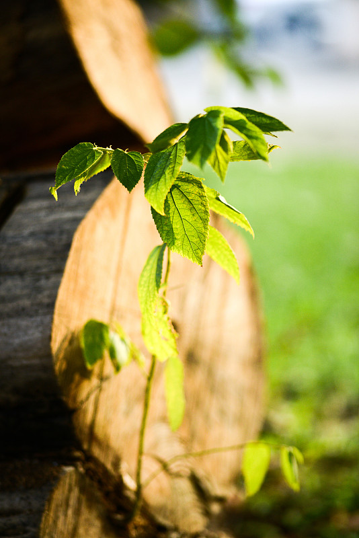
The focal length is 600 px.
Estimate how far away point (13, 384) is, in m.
0.429
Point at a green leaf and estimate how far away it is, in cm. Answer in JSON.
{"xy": [155, 308], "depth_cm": 39.2}
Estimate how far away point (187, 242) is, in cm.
35.8
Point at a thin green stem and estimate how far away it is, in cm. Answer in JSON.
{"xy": [146, 411], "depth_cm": 44.2}
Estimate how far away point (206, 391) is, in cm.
64.9
